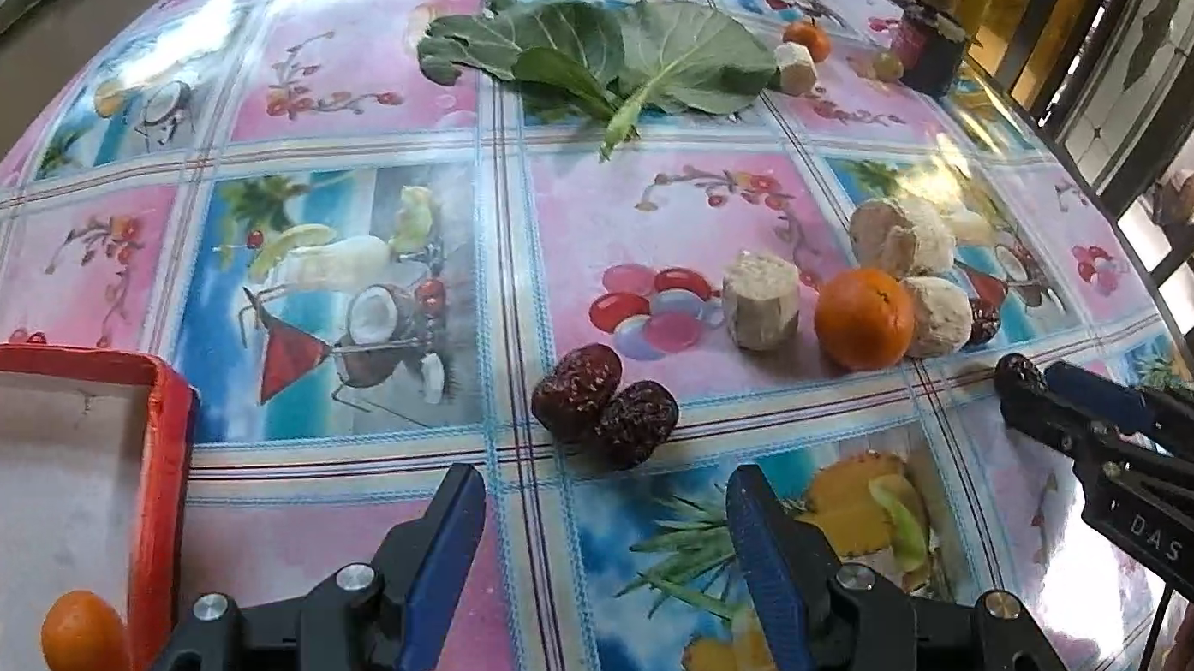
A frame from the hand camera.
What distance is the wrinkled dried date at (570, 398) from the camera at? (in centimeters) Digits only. 13.8
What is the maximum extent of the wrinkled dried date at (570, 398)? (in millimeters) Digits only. 28
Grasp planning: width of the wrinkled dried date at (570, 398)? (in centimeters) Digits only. 1.7
